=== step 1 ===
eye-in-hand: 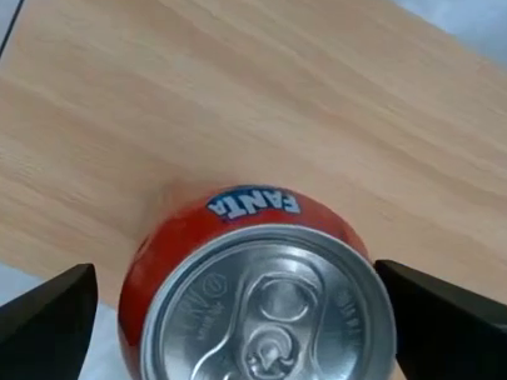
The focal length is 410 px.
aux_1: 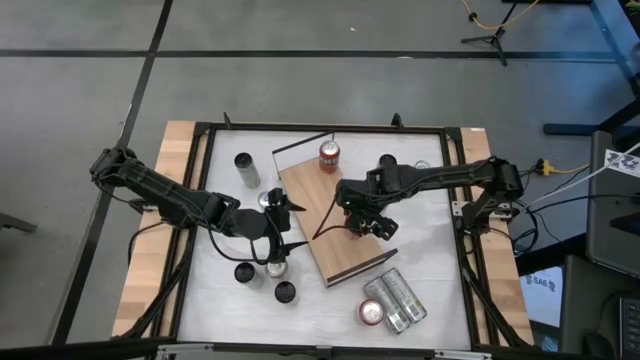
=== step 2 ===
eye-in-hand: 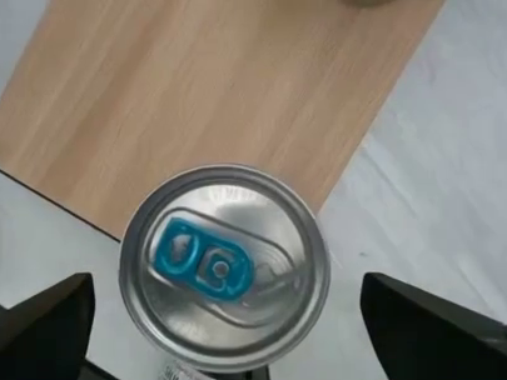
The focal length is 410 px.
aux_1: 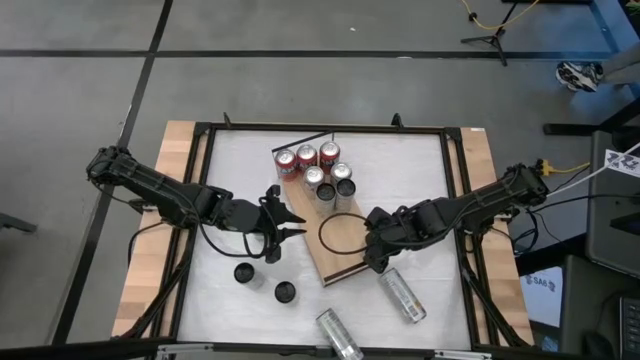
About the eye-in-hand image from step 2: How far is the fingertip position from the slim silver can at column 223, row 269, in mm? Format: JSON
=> {"answer_mm": 10}
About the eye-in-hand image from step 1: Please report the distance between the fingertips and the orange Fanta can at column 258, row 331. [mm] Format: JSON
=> {"answer_mm": 23}
